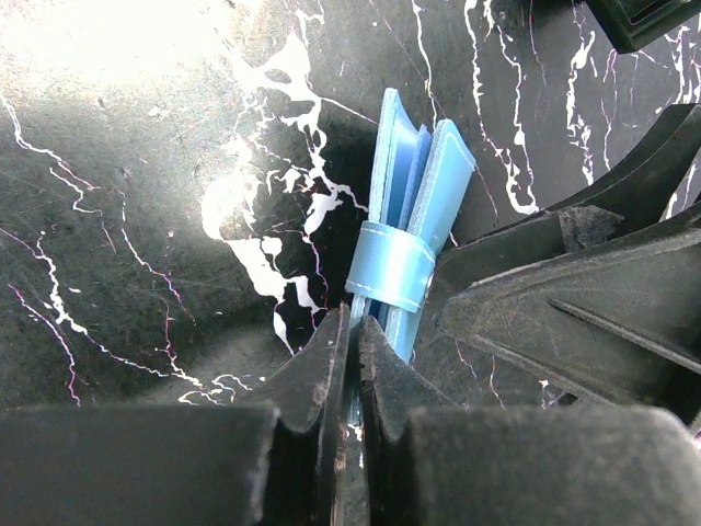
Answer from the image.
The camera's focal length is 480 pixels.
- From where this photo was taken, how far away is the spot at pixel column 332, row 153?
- 0.181 m
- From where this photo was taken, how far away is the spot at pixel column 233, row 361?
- 0.180 m
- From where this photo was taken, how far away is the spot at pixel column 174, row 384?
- 0.170 m
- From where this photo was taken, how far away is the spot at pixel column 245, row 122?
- 0.161 m
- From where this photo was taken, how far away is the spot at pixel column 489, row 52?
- 0.208 m
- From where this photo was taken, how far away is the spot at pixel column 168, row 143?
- 0.150 m
